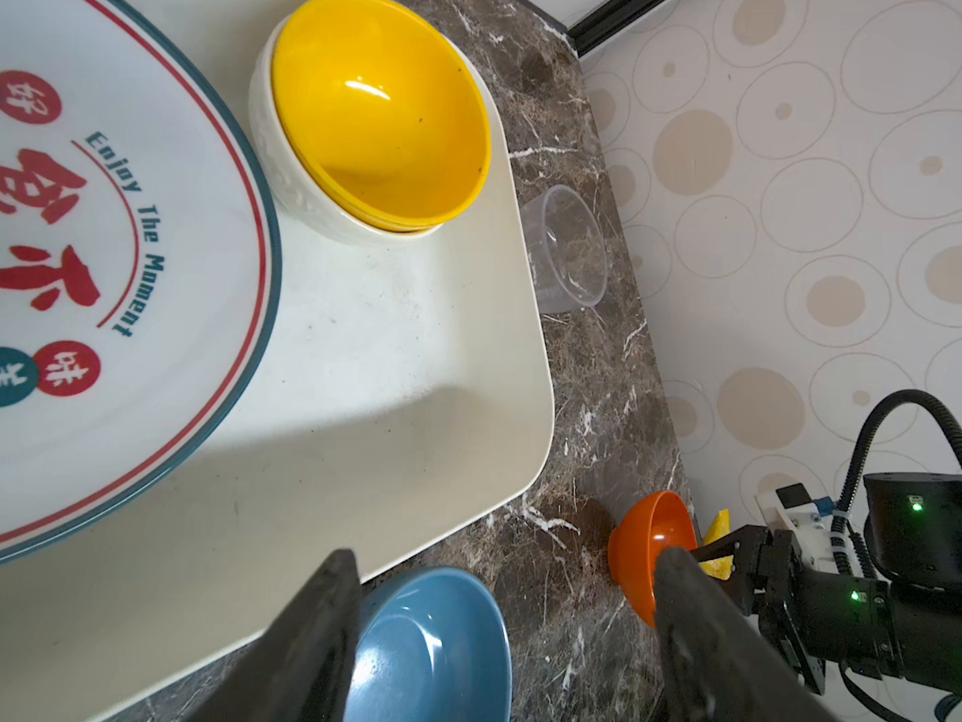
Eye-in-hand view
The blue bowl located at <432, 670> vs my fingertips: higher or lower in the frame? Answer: The blue bowl located at <432, 670> is lower in the frame.
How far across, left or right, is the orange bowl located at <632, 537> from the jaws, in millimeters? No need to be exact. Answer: About 115 mm right, I think.
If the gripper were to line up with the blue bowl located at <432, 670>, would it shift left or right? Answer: Left for the blue bowl located at <432, 670>.
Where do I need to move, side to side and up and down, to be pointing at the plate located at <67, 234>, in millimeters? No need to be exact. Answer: That's 161 mm left and 35 mm up.
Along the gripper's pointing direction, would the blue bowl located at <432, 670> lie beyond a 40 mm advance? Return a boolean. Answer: true
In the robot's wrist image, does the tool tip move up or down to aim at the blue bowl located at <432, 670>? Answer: It's down.
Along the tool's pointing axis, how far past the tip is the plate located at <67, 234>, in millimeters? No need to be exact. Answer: Approx. 106 mm.
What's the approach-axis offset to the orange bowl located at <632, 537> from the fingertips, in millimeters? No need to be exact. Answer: Approximately 221 mm.
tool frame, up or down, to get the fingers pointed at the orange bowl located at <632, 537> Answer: Move the gripper down.
